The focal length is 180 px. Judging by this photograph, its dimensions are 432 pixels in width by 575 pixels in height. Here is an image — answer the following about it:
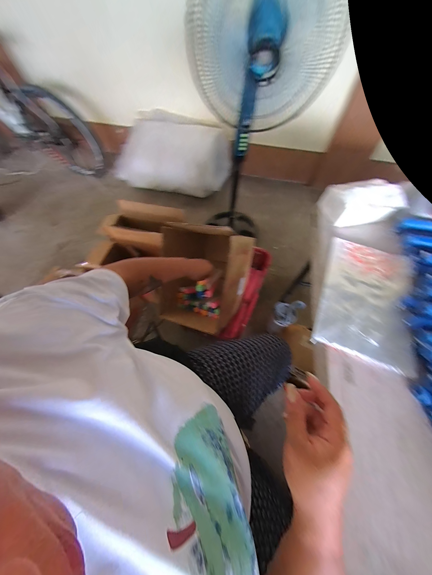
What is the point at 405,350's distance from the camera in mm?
311

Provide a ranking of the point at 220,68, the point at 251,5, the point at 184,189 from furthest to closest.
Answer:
the point at 184,189, the point at 220,68, the point at 251,5

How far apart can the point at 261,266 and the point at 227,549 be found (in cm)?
97.3

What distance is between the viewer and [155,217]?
1.213 m

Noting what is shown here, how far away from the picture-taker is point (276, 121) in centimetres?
70.4

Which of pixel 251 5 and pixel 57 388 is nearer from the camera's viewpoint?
pixel 57 388

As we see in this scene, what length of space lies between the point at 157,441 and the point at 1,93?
252.3cm

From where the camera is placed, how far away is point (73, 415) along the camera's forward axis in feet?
0.479

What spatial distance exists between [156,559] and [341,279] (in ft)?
1.445

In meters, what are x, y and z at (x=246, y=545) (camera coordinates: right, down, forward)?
(0.029, 0.244, 0.174)

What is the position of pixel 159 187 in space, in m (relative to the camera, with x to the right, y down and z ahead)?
(-0.505, -0.898, 1.646)

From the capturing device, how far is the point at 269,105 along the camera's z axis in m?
0.694

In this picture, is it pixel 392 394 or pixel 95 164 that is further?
pixel 95 164

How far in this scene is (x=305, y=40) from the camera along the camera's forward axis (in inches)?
20.78

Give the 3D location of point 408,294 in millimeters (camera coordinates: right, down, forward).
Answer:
(365, 13, 349)

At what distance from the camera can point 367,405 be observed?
0.285m

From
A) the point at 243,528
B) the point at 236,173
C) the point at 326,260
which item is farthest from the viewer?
the point at 236,173

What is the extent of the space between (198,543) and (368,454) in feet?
0.847

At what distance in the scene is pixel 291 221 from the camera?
4.537ft

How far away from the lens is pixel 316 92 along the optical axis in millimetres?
606

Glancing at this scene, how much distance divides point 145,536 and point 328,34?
97.4 cm

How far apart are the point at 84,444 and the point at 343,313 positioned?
1.332 feet

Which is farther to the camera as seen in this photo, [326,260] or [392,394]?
[326,260]
